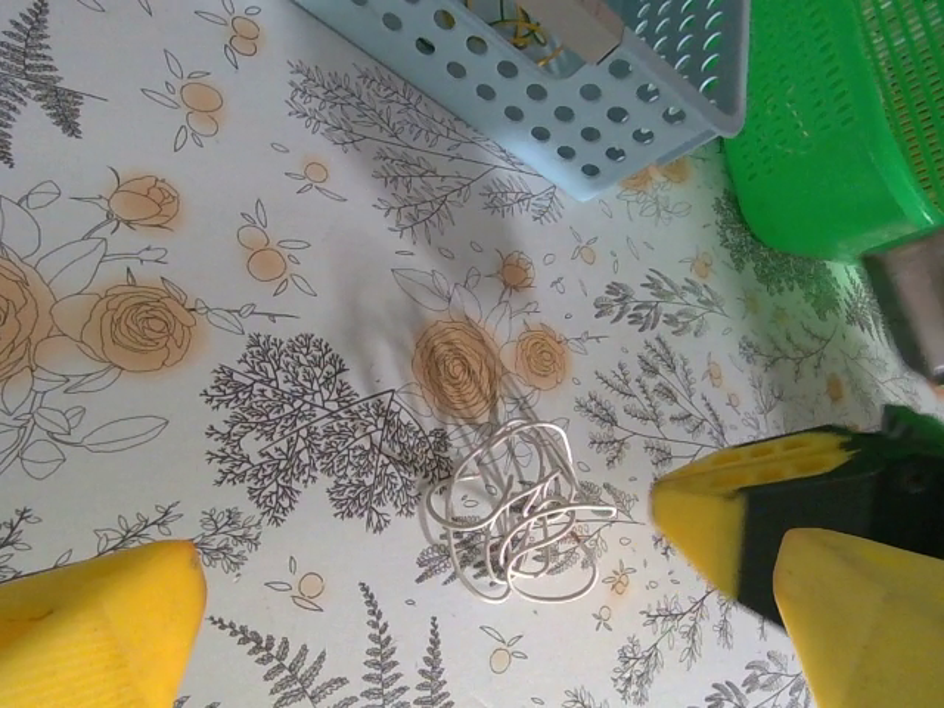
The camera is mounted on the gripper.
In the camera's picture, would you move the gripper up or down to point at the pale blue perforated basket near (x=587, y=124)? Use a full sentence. In the gripper's camera frame, the direction toward the pale blue perforated basket near (x=587, y=124) is up.
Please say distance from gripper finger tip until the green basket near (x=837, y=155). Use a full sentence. Right now, the green basket near (x=837, y=155) is 30.3 centimeters from the gripper tips.
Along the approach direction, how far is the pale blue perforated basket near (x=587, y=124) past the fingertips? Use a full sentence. The approach-axis offset between the TCP and the pale blue perforated basket near (x=587, y=124) is 18.2 centimeters.
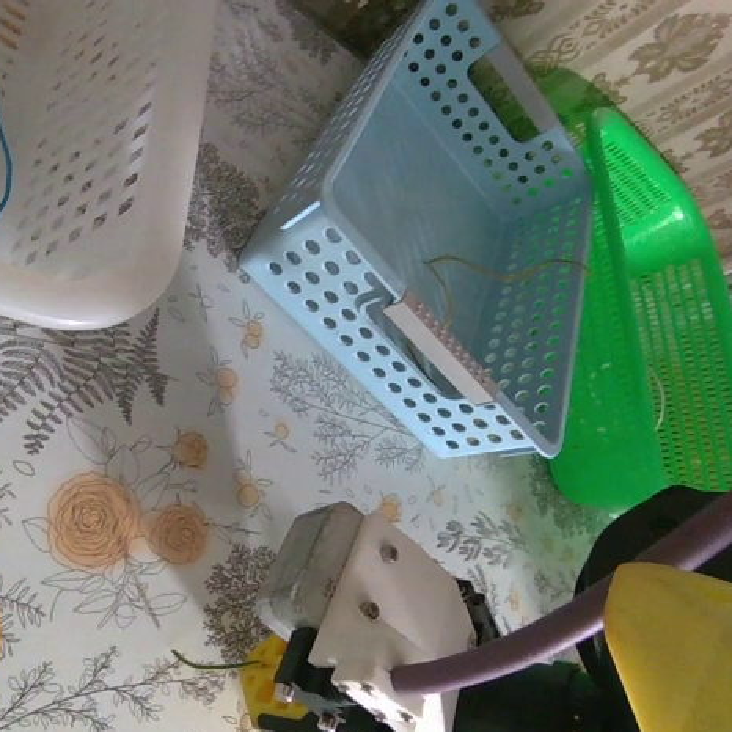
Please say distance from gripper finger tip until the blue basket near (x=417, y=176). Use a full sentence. Right now, the blue basket near (x=417, y=176) is 44.6 centimeters from the gripper tips.
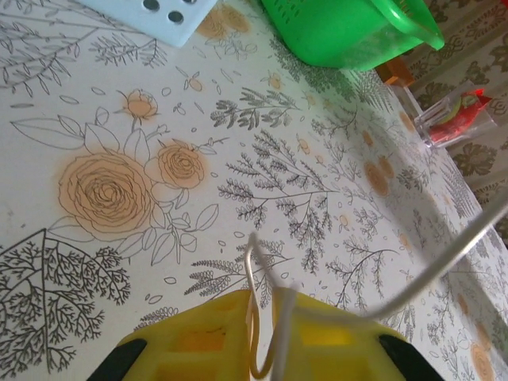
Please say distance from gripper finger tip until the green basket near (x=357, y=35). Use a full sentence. Right now, the green basket near (x=357, y=35) is 26.2 centimeters from the gripper tips.
